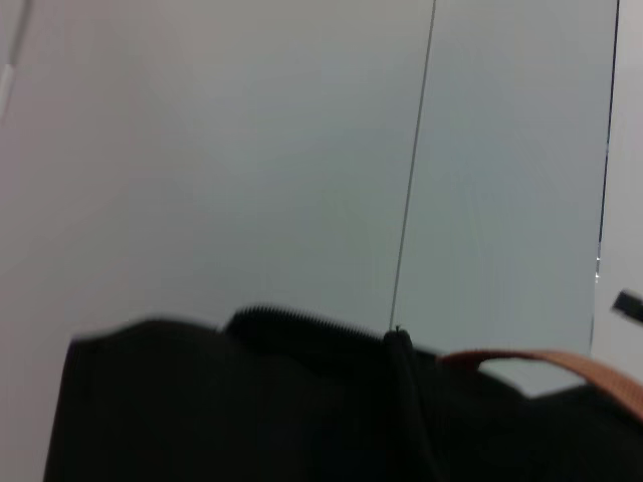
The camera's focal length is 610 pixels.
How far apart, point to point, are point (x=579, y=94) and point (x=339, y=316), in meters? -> A string stretched from point (x=579, y=94) to point (x=339, y=316) would measure 0.512 m.
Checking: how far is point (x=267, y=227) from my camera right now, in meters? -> The z-distance from the camera to point (x=267, y=227) is 0.546 m.
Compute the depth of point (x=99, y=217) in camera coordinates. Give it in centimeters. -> The distance from the camera to point (x=99, y=217) is 48.1 cm.
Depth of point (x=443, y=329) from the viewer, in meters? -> The range from the camera to point (x=443, y=329) is 0.660 m.
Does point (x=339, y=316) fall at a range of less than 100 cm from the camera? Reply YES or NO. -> YES.
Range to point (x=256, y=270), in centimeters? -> Along the camera's viewing axis, point (x=256, y=270) is 54.6 cm out.
